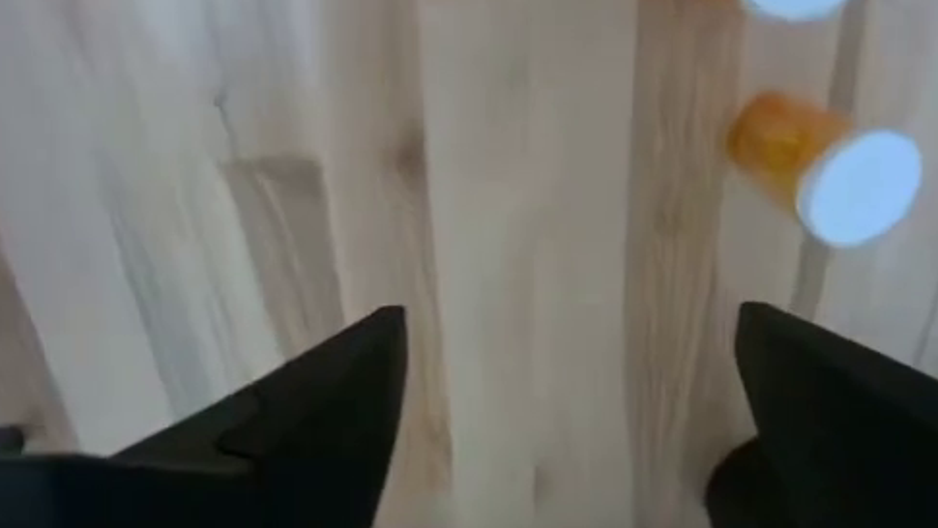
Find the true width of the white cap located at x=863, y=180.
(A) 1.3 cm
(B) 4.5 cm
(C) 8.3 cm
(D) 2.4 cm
(B) 4.5 cm
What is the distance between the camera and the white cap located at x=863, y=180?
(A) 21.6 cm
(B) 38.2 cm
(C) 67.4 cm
(A) 21.6 cm
